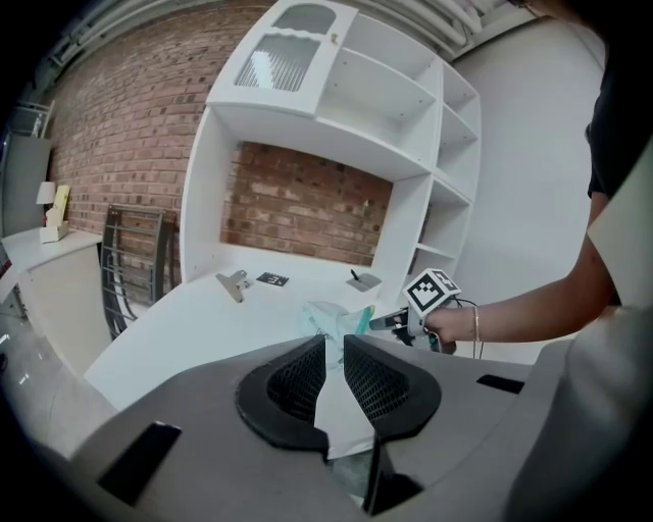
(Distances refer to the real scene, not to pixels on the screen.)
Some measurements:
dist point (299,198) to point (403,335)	0.647 m
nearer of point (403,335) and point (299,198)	Point (403,335)
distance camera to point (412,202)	0.516 m
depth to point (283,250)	0.712 m
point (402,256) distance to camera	0.541 m
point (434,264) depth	0.681 m
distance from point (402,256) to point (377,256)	0.173 m
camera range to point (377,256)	0.707 m
